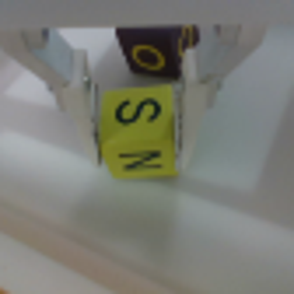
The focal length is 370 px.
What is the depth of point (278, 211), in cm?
15.4
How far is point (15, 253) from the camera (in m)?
0.167
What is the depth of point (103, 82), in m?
0.209
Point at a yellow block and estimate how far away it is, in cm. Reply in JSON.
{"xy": [138, 131], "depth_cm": 15.8}
